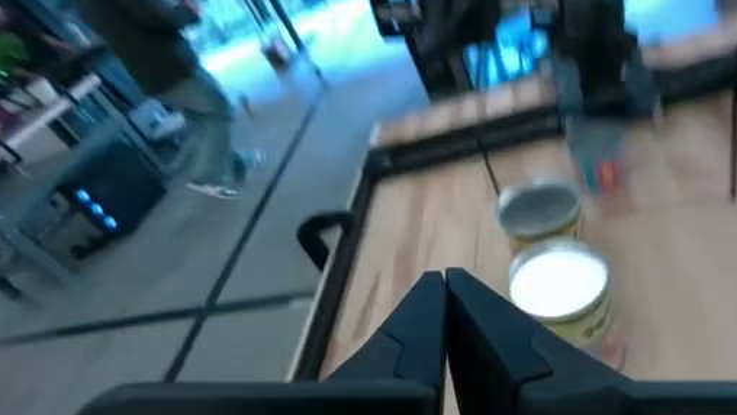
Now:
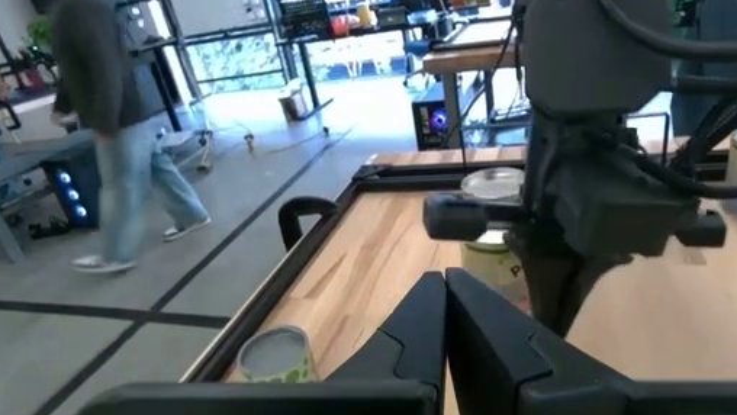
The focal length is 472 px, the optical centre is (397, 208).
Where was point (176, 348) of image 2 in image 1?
[246, 339]
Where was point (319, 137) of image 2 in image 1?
[313, 79]
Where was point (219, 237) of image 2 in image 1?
[249, 210]
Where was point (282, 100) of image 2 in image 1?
[264, 51]
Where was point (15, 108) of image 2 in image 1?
[9, 143]
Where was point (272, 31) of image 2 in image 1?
out of view
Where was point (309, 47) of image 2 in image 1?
out of view
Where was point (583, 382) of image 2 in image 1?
on the gripper
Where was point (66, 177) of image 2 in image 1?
[83, 195]
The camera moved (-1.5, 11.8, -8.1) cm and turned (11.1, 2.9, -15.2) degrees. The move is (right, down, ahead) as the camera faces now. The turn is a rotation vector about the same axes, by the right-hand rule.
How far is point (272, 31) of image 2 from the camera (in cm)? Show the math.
In image 1: out of view, so can't triangulate
Estimated depth ≈ 445.4 cm
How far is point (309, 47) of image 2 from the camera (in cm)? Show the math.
In image 1: out of view, so can't triangulate
Estimated depth ≈ 454.1 cm
